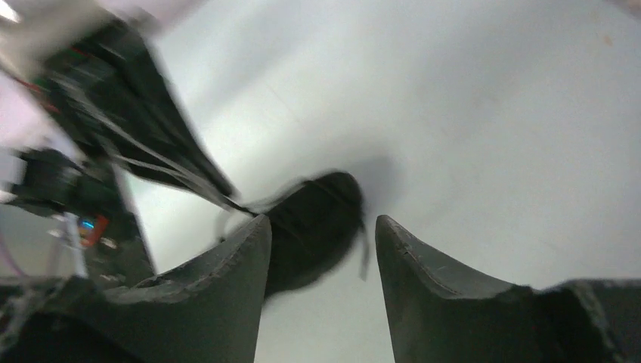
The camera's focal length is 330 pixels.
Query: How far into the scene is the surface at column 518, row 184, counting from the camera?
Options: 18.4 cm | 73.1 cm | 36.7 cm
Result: 36.7 cm
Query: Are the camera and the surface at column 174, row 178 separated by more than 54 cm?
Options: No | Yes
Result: No
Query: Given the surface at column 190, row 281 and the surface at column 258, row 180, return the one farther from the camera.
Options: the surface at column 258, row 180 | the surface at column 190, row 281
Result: the surface at column 258, row 180
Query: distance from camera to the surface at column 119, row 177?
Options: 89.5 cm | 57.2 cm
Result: 57.2 cm
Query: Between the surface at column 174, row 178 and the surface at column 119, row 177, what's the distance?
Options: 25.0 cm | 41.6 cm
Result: 41.6 cm
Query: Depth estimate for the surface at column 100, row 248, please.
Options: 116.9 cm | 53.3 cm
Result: 53.3 cm
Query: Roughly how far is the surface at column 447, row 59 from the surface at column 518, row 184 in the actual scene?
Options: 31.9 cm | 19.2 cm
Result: 19.2 cm
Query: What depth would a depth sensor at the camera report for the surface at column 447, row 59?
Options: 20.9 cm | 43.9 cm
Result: 43.9 cm
